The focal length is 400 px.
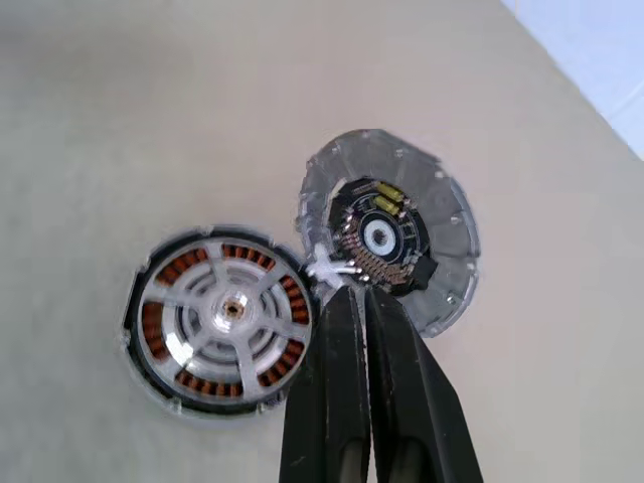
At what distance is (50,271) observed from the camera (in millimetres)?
179

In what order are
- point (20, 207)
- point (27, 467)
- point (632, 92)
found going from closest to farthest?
point (27, 467)
point (20, 207)
point (632, 92)

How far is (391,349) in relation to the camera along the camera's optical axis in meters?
0.075

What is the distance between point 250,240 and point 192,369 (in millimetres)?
58

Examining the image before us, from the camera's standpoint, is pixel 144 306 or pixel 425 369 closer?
pixel 425 369

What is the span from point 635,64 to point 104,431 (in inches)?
28.72

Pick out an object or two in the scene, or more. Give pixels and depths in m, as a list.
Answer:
- spoked rotor (229,311): 0.166 m

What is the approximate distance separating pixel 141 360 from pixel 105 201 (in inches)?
3.73

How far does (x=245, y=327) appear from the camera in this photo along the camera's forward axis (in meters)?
0.163

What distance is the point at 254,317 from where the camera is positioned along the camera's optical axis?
164 millimetres

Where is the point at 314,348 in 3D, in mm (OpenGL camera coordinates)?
(-1, -21, -77)

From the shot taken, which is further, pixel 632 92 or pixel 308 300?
pixel 632 92

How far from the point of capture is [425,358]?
7.3cm

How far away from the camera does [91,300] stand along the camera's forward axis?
0.176 m

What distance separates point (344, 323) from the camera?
0.082 m

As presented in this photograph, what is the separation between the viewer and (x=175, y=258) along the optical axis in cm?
17.2

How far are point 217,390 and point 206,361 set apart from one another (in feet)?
0.040

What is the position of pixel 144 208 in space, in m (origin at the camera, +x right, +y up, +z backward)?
(-0.094, 0.017, -0.214)
